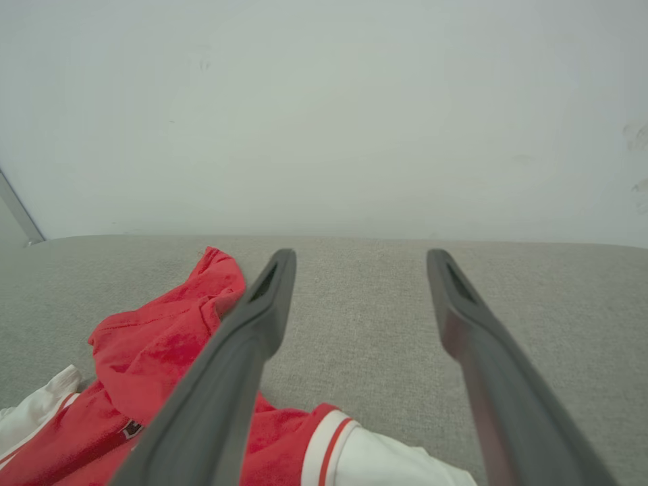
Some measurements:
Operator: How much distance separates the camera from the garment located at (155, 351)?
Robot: 286 millimetres.
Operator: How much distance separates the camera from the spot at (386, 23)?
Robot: 487 millimetres.
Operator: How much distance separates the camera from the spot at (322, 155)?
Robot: 621 millimetres.
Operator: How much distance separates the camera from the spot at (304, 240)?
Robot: 514 millimetres.
